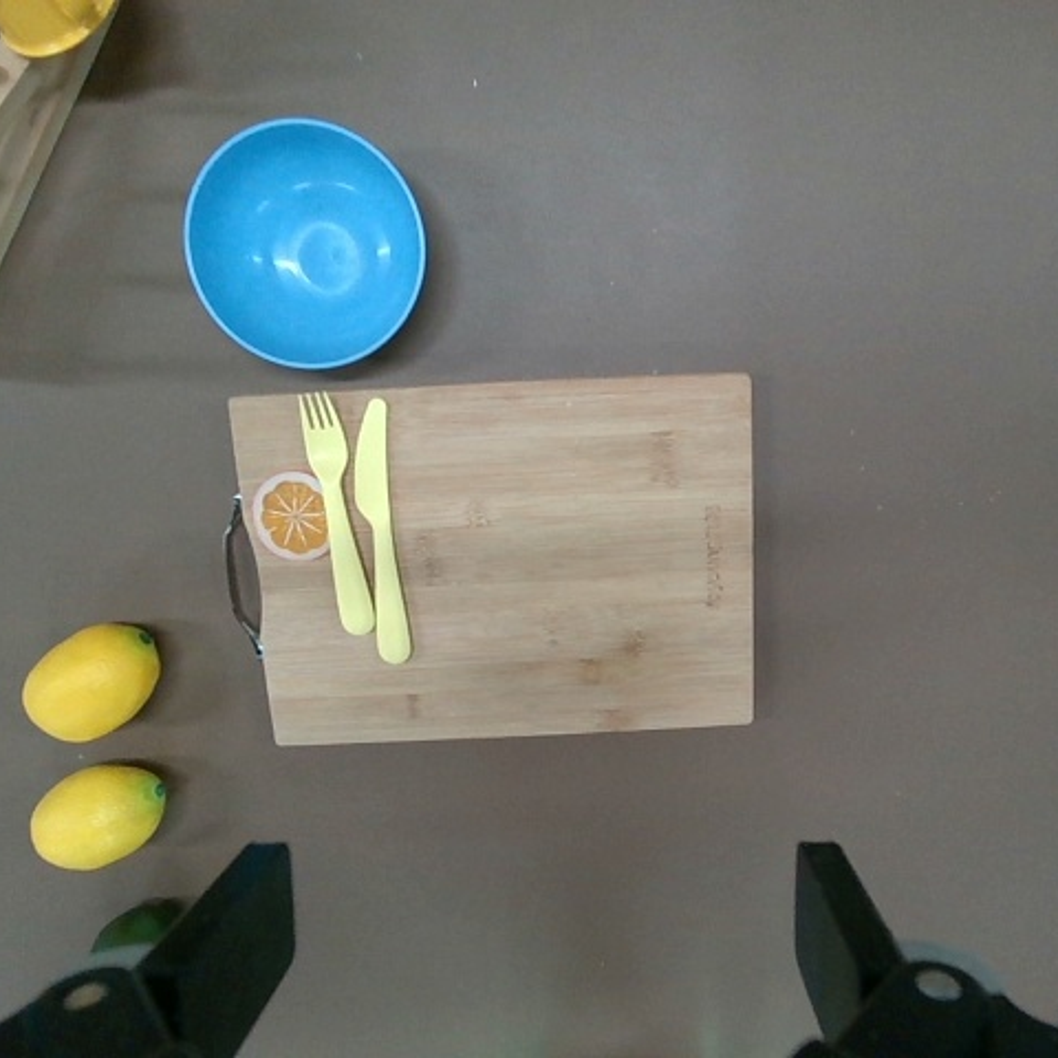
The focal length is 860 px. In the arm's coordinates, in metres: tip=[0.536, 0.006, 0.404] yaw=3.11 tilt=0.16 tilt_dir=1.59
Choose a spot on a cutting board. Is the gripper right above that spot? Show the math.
Cutting board: pixel (576, 516)
Where the gripper would land: (578, 485)
Error right in the picture ≈ -0.001 m
Error up in the picture ≈ -0.020 m
Picture right, in the arm's axes = (cos(yaw), sin(yaw)) = (cos(3.11), sin(3.11)) = (-1.000, 0.032)
Picture up, in the arm's axes = (-sin(yaw), cos(yaw)) = (-0.032, -1.000)
Move = error right · picture right + error up · picture up = -0.001 · (-1.000, 0.032) + (-0.020) · (-0.032, -1.000) = (0.002, 0.020) m
Goal = tip + move = (0.536, 0.006) + (0.002, 0.020) = (0.538, 0.026) m
Distance to move = √(0.002² + 0.020²) = 0.02010 m
Lined up (within 0.02 m)? 0.02010 ≥ 0.02, so no
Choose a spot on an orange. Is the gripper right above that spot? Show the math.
Orange: pixel (287, 508)
Where the gripper would land: (578, 485)
Error right in the picture ≈ -0.185 m
Error up in the picture ≈ -0.009 m
Picture right, in the arm's axes = (cos(yaw), sin(yaw)) = (cos(3.11), sin(3.11)) = (-1.000, 0.032)
Picture up, in the arm's axes = (-sin(yaw), cos(yaw)) = (-0.032, -1.000)
Move = error right · picture right + error up · picture up = -0.185 · (-1.000, 0.032) + (-0.009) · (-0.032, -1.000) = (0.185, 0.003) m
Goal = tip + move = (0.536, 0.006) + (0.185, 0.003) = (0.721, 0.009) m
Distance to move = √(0.185² + 0.003²) = 0.185 m
Lined up (within 0.02 m)? 0.185 ≥ 0.02, so no
